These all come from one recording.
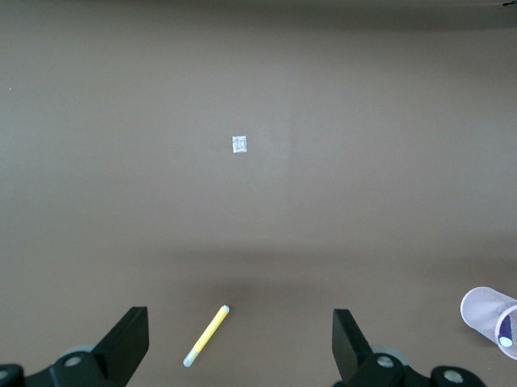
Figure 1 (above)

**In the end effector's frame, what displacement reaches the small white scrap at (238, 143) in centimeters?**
3.0 cm left, 12.2 cm up and 40.8 cm forward to reach the small white scrap at (238, 143).

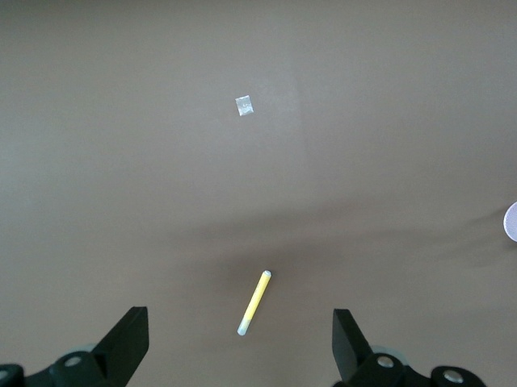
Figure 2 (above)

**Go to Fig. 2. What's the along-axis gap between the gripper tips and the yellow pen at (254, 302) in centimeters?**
Looks like 39.4 cm.

